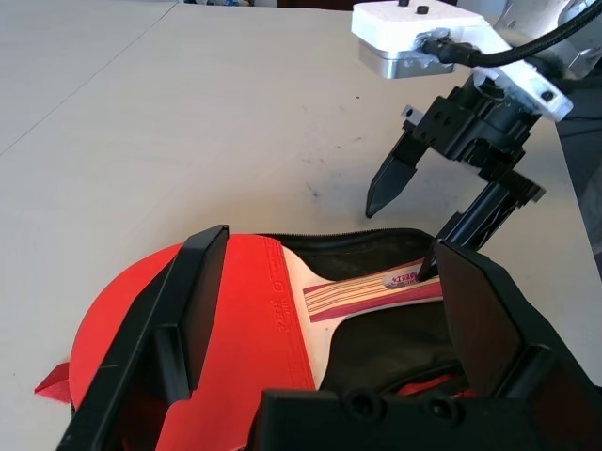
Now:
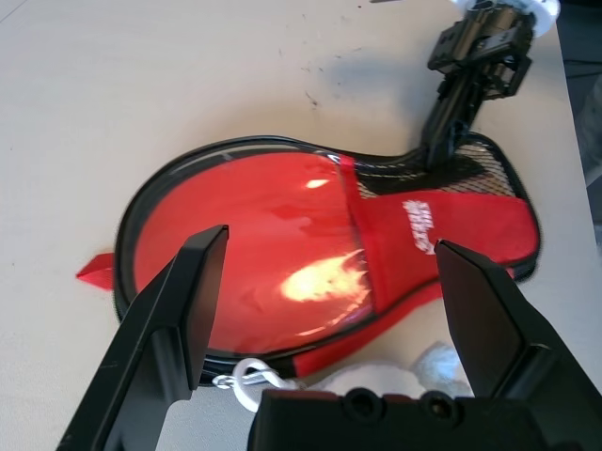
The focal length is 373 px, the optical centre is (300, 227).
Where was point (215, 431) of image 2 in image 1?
out of view
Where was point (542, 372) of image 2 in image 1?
on the gripper
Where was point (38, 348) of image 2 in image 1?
out of view
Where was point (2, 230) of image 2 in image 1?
out of view
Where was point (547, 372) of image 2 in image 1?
on the gripper
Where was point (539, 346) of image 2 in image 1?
on the gripper
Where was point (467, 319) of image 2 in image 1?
on the gripper
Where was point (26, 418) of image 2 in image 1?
out of view
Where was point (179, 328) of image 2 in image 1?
on the gripper
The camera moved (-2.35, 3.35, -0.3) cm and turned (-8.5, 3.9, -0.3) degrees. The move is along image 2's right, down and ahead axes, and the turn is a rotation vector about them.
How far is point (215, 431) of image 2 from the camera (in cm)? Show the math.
In image 1: out of view, so can't triangulate
Estimated depth ≈ 20.8 cm
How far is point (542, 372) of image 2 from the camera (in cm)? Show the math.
In image 1: it moves with the camera, so can't triangulate
Estimated depth ≈ 7.8 cm
